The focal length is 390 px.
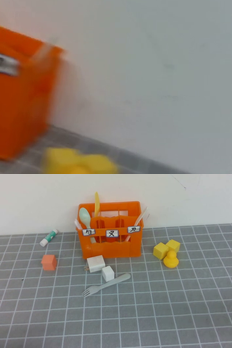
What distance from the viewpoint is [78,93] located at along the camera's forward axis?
25.98 inches

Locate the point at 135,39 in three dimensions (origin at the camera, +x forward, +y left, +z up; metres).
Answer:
(0.615, -0.031, 0.075)

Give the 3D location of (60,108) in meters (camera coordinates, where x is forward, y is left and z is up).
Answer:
(0.672, 0.093, -0.036)

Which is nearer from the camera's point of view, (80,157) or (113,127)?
(80,157)

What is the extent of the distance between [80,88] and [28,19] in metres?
0.140

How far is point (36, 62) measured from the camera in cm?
54.5

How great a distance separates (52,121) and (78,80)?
0.280 feet

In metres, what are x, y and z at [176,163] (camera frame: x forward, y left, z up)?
(0.647, -0.099, -0.125)

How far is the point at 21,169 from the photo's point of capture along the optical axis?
53.0 cm

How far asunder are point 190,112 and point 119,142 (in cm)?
12.8

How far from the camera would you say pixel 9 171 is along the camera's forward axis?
51.8 centimetres

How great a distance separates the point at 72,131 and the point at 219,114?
0.247 metres

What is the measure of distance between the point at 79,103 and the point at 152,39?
0.539 ft

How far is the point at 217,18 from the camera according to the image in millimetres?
577

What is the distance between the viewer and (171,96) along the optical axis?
0.625 m

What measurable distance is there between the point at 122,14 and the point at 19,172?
0.273m

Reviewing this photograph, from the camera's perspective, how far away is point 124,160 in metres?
0.612

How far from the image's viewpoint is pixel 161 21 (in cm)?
59.9

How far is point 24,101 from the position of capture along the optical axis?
0.541m
